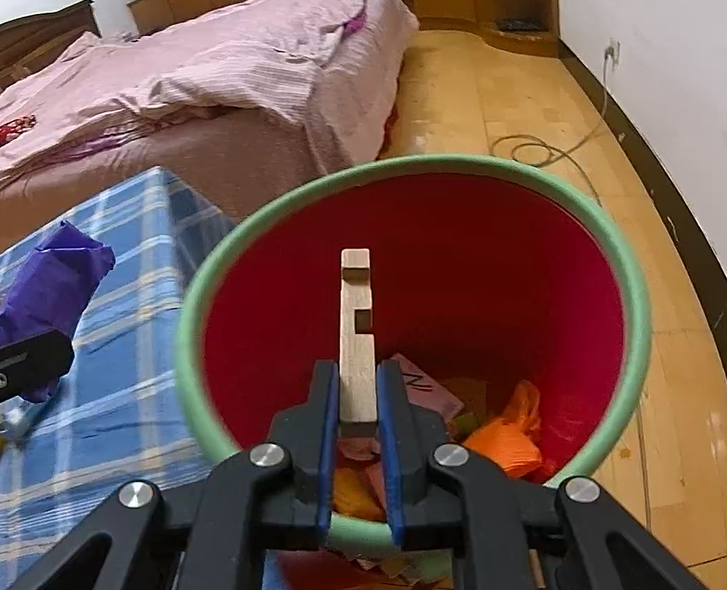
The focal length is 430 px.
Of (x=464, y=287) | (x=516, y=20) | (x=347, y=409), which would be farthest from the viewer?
(x=516, y=20)

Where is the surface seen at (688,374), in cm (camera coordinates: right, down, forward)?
(66.2, 17.4, 68.5)

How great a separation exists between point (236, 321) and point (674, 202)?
1137mm

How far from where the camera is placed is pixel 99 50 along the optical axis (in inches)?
76.87

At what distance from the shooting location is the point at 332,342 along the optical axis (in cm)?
36.0

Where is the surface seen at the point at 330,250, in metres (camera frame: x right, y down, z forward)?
(-0.023, -0.032, 0.309)

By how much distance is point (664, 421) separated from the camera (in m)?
0.64

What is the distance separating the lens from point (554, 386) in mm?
315

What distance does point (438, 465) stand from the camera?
0.08 metres

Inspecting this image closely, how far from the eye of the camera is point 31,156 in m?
0.91

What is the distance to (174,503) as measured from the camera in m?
0.07

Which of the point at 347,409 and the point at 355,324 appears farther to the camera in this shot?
the point at 355,324

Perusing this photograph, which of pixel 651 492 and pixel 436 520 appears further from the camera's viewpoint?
pixel 651 492

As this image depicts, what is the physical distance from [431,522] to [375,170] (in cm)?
25.2

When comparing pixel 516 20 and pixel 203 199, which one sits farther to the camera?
pixel 516 20

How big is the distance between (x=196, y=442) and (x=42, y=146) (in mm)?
1205

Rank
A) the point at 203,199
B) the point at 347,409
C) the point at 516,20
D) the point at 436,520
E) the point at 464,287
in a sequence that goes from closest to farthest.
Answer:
1. the point at 436,520
2. the point at 347,409
3. the point at 464,287
4. the point at 203,199
5. the point at 516,20

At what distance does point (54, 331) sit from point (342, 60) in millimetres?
989

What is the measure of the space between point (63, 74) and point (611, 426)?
269.1 cm

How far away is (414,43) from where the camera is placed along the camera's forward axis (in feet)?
7.73

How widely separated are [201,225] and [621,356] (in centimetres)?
48.7

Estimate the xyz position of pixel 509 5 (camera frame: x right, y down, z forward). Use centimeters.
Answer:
(87.7, -167.4, 200.6)

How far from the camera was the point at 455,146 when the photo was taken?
1.40m
